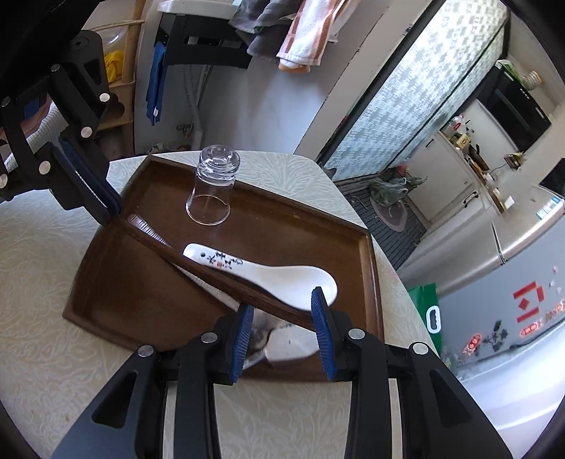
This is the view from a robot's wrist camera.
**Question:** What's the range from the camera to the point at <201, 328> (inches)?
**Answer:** It's about 5.8 inches away.

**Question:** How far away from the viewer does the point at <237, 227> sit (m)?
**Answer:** Approximately 0.207 metres.

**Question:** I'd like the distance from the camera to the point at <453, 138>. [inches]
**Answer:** That's 50.5 inches.

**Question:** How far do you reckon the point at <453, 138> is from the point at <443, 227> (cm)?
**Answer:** Somewhere around 91.0 centimetres.

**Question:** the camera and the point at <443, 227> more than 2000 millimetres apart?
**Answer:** No.

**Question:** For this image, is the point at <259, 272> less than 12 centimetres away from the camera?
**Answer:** No.

